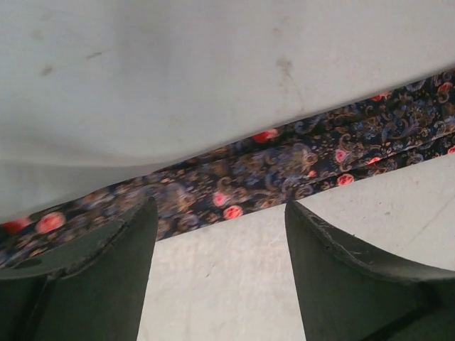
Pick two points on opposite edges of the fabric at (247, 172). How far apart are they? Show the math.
True size ≈ 5.0 cm
Edges: (237, 142), (260, 209)
Size in the image = sqrt((260 - 237)^2 + (209 - 142)^2) = 71 px
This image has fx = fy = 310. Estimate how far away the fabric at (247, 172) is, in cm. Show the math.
Distance from the camera = focal length * true size / size in the image = 310 * 5.0 / 71 = 21.8 cm
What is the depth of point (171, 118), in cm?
20.3
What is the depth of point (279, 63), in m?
0.206
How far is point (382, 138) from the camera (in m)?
0.215
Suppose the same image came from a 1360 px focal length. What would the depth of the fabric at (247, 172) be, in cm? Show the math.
Distance from the camera = focal length * true size / size in the image = 1360 * 5.0 / 71 = 95.8 cm
